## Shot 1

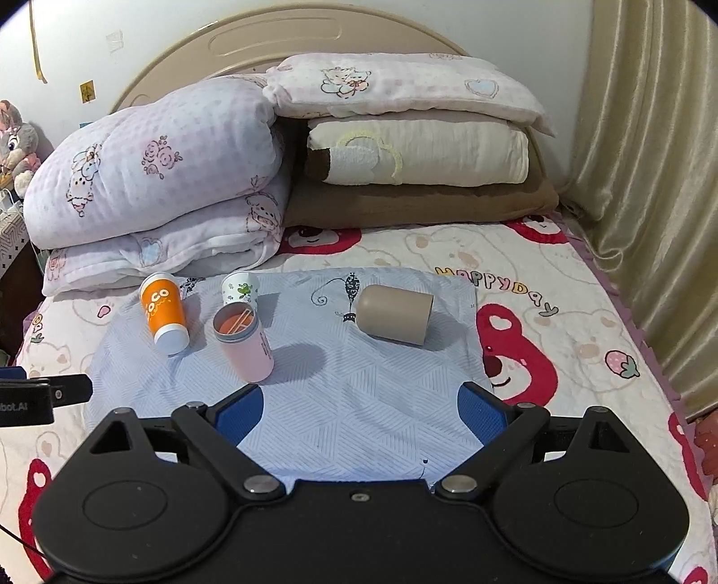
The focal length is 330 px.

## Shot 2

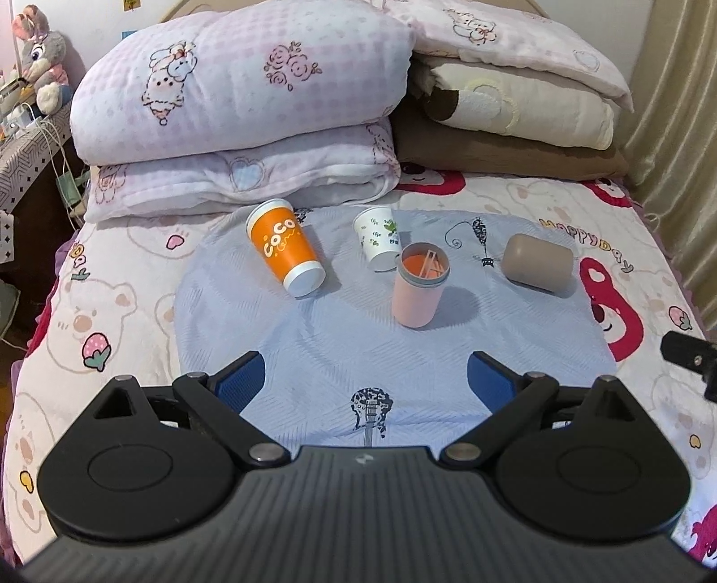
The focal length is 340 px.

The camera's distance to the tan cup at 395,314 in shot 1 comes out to 0.459 meters.
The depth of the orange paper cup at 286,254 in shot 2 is 0.443 meters.
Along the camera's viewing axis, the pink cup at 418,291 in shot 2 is 0.374 meters out.
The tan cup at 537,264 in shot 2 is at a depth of 0.453 meters.
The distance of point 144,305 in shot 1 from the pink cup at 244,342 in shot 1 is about 0.258 meters.
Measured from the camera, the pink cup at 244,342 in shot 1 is 0.387 meters away.
